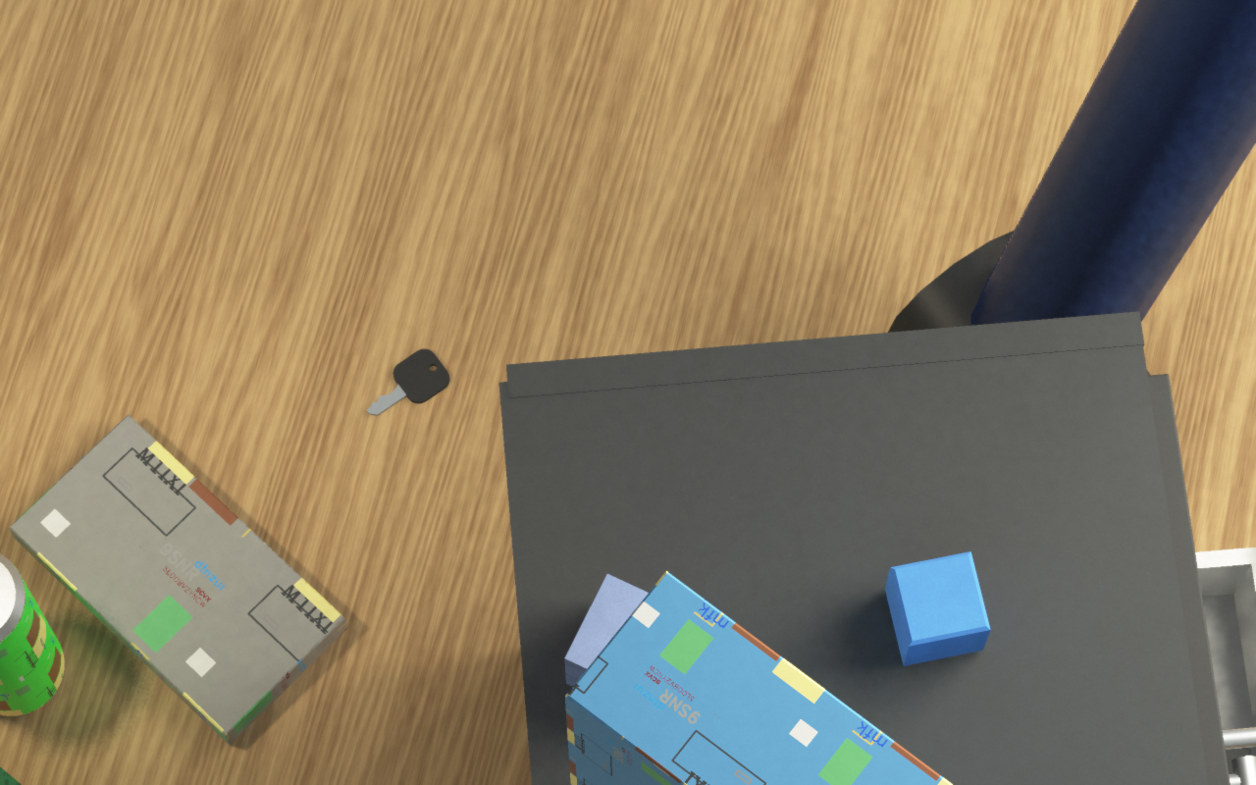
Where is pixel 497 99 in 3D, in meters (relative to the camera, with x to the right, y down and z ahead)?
(-0.072, -0.162, 1.925)

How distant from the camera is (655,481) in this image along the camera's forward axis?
1.398 meters

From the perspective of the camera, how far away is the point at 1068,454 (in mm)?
1402

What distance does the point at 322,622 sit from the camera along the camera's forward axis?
70.94 inches

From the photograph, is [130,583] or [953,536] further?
[130,583]

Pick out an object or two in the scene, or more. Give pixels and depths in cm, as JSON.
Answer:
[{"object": "key", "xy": [414, 381], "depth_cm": 186.6}, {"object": "cube", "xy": [937, 608], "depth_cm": 134.7}]

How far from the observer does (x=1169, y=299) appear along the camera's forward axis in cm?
188.5

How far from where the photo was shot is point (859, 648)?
1375mm

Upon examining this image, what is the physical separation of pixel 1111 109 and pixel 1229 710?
1.196ft

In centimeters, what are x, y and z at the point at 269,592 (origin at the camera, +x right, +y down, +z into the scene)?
(-18.6, 10.4, 180.7)

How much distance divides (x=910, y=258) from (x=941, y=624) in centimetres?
57.3

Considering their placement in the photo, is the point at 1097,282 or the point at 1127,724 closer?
the point at 1127,724

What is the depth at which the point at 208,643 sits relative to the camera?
5.900 feet

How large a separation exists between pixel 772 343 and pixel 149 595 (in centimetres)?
51.1

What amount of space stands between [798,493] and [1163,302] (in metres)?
0.543

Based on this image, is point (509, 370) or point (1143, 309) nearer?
point (509, 370)

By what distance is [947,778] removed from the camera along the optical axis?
4.454ft

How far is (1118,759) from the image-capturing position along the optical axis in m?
1.360
